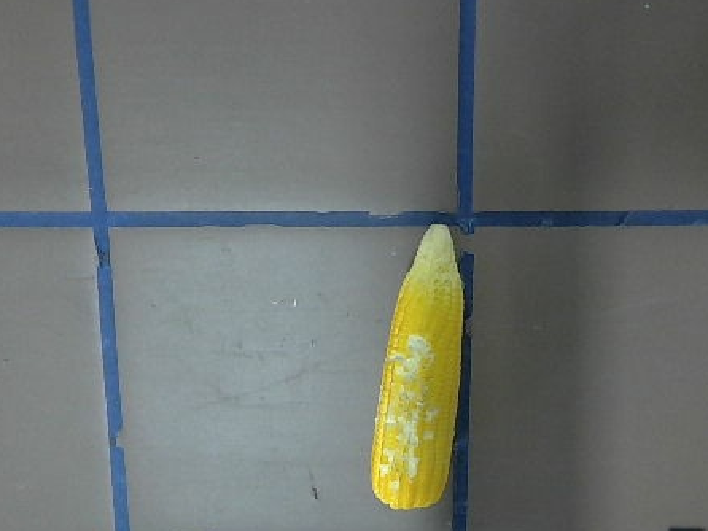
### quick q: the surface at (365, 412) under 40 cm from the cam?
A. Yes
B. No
B

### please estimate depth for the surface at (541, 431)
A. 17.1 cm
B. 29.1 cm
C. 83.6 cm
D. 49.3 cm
D

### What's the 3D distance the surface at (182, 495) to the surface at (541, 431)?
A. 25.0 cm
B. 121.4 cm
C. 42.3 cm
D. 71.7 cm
A

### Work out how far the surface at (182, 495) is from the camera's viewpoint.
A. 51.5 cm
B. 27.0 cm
A

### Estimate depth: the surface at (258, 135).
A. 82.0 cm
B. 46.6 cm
B

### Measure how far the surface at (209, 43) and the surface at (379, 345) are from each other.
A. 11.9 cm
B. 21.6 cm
B

